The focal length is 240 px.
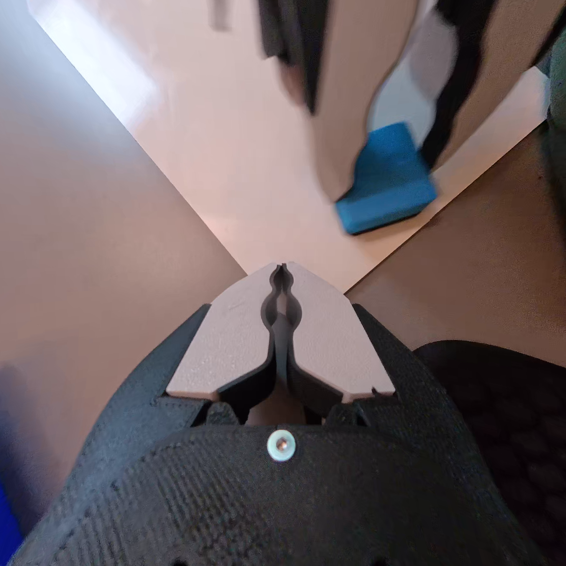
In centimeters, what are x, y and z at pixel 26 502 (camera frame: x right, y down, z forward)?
(-15.0, 12.8, 13.9)

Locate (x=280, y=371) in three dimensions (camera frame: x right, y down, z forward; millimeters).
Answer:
(-2, 53, 143)

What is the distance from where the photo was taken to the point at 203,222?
15.5 centimetres

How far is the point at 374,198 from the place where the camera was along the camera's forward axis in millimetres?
130

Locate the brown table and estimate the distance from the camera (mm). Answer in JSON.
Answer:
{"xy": [92, 245], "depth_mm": 156}

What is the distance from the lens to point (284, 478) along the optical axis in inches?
1.78

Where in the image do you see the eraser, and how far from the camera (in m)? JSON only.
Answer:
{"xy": [386, 180], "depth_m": 0.130}

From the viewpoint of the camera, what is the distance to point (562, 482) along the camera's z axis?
0.372 ft

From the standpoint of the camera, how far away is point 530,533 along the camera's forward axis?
4.41 inches

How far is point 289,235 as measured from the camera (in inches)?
5.98

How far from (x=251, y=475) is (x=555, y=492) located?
0.164 m

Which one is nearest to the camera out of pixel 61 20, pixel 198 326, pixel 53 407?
pixel 198 326

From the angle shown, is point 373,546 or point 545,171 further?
point 545,171

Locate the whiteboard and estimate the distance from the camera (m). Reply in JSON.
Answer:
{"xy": [245, 153], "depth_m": 0.159}

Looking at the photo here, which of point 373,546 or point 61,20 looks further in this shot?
point 61,20

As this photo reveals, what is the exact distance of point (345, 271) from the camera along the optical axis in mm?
148

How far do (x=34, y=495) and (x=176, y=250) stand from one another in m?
0.166

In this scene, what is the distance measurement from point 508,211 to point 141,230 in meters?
0.234

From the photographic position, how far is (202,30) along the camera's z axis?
0.559 feet

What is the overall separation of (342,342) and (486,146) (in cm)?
17.2
